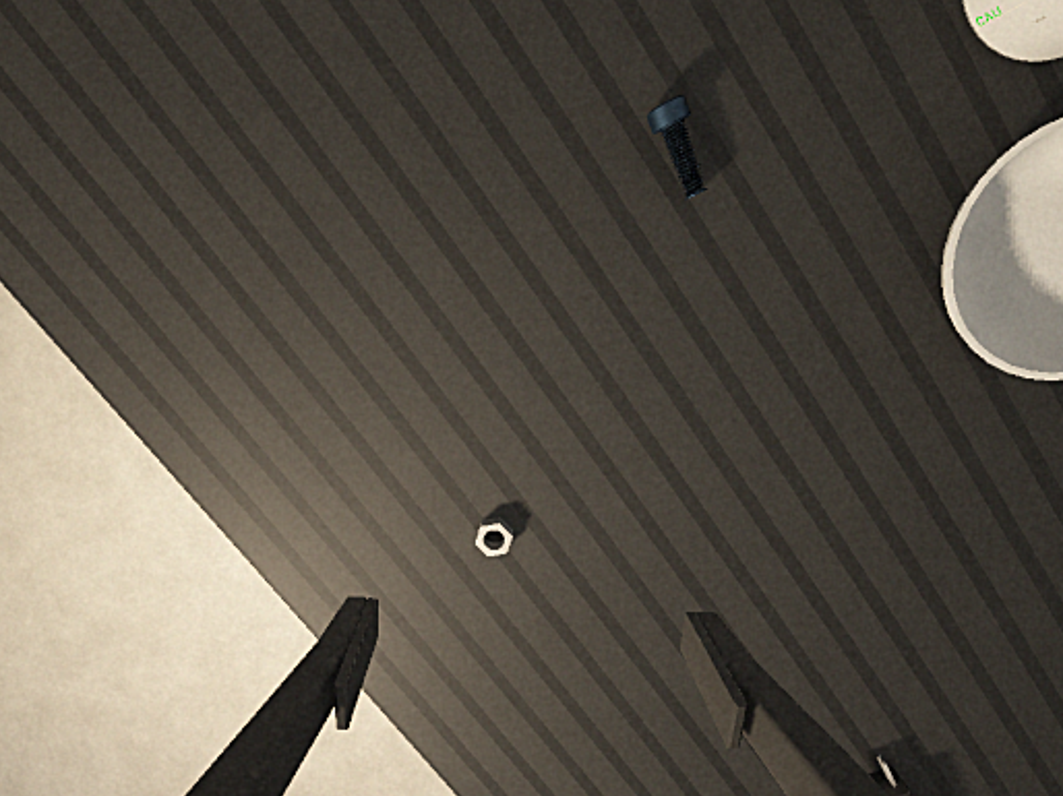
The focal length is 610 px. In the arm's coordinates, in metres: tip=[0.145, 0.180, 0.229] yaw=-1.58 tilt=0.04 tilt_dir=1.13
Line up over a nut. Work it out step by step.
Nut: pixel (491, 546)
Going straight down, the gripper lands at: (526, 438)
Gap right in the picture ~ -0.014 m
Gap up in the picture ~ -0.055 m
Picture right, in the arm's axes = (cos(yaw), sin(yaw)) = (cos(-1.58), sin(-1.58)) = (-0.009, -1.000)
Picture up, in the arm's axes = (-sin(yaw), cos(yaw)) = (1.000, -0.009)
Move = gap right * picture right + gap up * picture up = -0.014 * (-0.009, -1.000) + (-0.055) * (1.000, -0.009) = (-0.055, 0.014) m
Target = tip + move = (0.145, 0.180) + (-0.055, 0.014) = (0.090, 0.194) m
Length of the move = sqrt((-0.055)**2 + 0.014**2) = 0.057 m
Lined up already (within 0.02 m)? 0.057 >= 0.02, so no
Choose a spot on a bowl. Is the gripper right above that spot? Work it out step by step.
Bowl: pixel (1053, 251)
Going straight down, the gripper lands at: (526, 438)
Gap right in the picture ~ 0.211 m
Gap up in the picture ~ 0.091 m
Picture right, in the arm's axes = (cos(yaw), sin(yaw)) = (cos(-1.58), sin(-1.58)) = (-0.009, -1.000)
Picture up, in the arm's axes = (-sin(yaw), cos(yaw)) = (1.000, -0.009)
Move = gap right * picture right + gap up * picture up = 0.211 * (-0.009, -1.000) + 0.091 * (1.000, -0.009) = (0.089, -0.212) m
Target = tip + move = (0.145, 0.180) + (0.089, -0.212) = (0.234, -0.032) m
Length of the move = sqrt(0.089**2 + (-0.212)**2) = 0.230 m
Lined up (within 0.02 m)? 0.230 >= 0.02, so no
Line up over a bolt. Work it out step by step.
Bolt: pixel (677, 141)
Going straight down, the gripper lands at: (526, 438)
Gap right in the picture ~ 0.053 m
Gap up in the picture ~ 0.127 m
Picture right, in the arm's axes = (cos(yaw), sin(yaw)) = (cos(-1.58), sin(-1.58)) = (-0.009, -1.000)
Picture up, in the arm's axes = (-sin(yaw), cos(yaw)) = (1.000, -0.009)
Move = gap right * picture right + gap up * picture up = 0.053 * (-0.009, -1.000) + 0.127 * (1.000, -0.009) = (0.127, -0.054) m
Target = tip + move = (0.145, 0.180) + (0.127, -0.054) = (0.272, 0.126) m
Length of the move = sqrt(0.127**2 + (-0.054)**2) = 0.138 m
Lined up already (within 0.02 m)? 0.138 >= 0.02, so no
